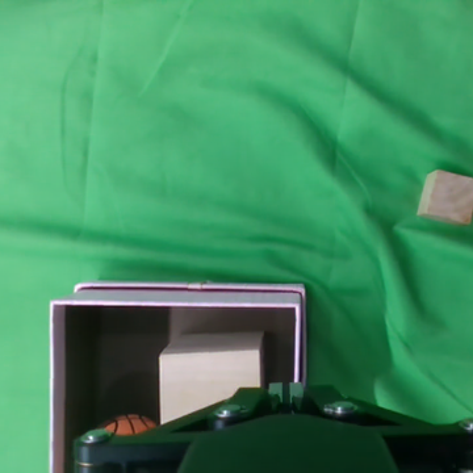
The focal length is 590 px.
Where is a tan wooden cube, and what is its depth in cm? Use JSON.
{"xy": [209, 361], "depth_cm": 35.9}
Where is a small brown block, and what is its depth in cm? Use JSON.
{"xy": [452, 189], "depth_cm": 39.9}
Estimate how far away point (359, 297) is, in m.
0.42
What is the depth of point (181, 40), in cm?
42.5
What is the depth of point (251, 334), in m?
0.41
